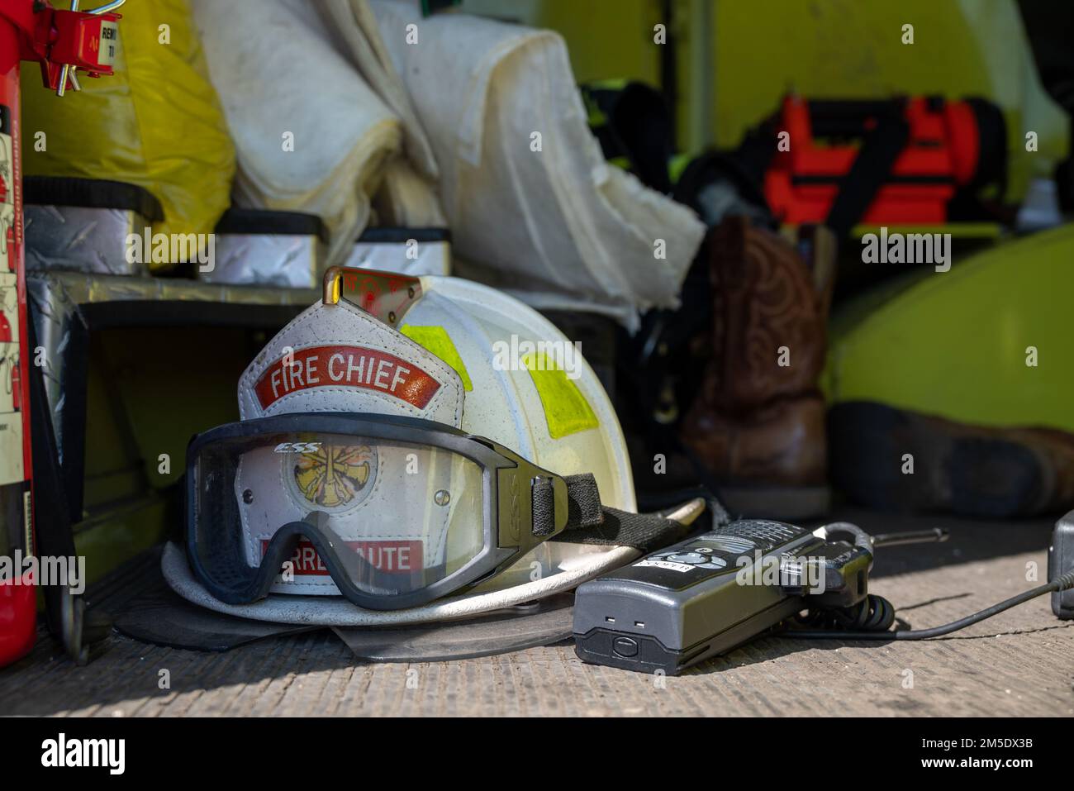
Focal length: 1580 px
1. Estimate the true distance between the white fire helmet at 439,383 and the yellow reflective tape on helmet at 559,397. Measure in cm. Answer in a sentence.
As the crow flies, the white fire helmet at 439,383 to the yellow reflective tape on helmet at 559,397 is 10.6 centimeters.
2. is the red tool bag at 881,160 behind the white fire helmet at 439,383 depth-wise
Reply YES or NO.
YES
3. Check: the brown cowboy boot at 763,374 nearer than 360 centimeters to camera? Reply YES or NO.
YES
4. Find which of point 37,493 and point 1048,293 lies farther from the camera. Answer in a sentence.
Of point 37,493 and point 1048,293, the camera is farther from point 1048,293.
5. Estimate, in the real 3D scene, the distance from the brown cowboy boot at 763,374 to the red tool bag at 881,160. Measure in cm. Answer in a sentence.
In the real scene, the brown cowboy boot at 763,374 and the red tool bag at 881,160 are separated by 38.6 centimeters, point to point.
6. How far back from point 111,264 is point 924,45 along the optical axis, in cm? Answer in a sentence.
Compared with point 111,264, point 924,45 is farther from the lens by 118.6 centimeters.
7. Tell me the distance from the viewpoint to the ess goggles at 379,507. Measure in cm. Answer in a sentence.
Looking through the camera, the ess goggles at 379,507 is about 93.6 centimeters away.
